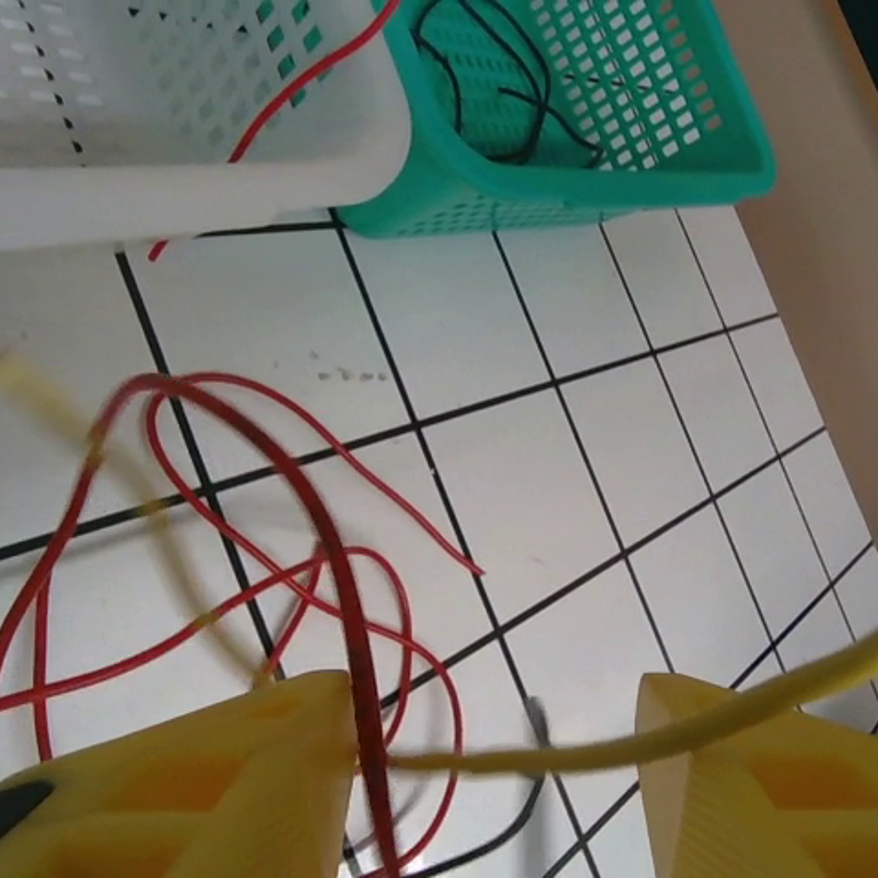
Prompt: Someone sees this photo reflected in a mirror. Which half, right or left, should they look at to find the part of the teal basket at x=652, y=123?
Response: left

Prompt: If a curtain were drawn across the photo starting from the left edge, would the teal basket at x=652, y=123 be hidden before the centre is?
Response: no

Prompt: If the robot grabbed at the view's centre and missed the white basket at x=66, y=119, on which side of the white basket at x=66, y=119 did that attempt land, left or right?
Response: right

